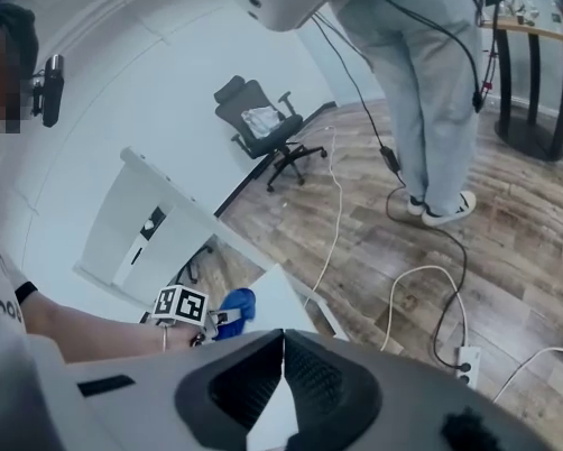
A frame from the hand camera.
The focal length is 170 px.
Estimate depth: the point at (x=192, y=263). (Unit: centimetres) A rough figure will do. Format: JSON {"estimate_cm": 192}
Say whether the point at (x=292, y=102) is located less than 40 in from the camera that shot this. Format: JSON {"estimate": false}
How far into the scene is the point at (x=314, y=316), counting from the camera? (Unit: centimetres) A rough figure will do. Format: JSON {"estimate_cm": 72}
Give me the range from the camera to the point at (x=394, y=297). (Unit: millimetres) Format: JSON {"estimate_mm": 564}
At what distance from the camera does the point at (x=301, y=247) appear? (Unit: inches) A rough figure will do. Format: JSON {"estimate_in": 40}
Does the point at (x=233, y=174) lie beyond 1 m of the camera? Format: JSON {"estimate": true}
